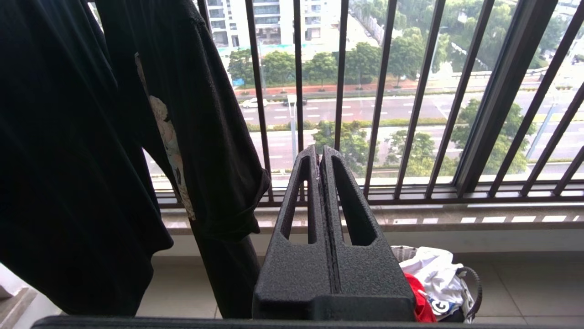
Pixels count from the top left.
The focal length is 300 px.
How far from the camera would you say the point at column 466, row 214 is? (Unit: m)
1.167
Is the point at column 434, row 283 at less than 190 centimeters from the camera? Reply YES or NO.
YES
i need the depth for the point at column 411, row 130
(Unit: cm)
100.2
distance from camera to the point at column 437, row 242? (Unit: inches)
47.6
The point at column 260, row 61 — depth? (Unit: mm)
875
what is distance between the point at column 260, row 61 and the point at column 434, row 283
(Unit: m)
0.838
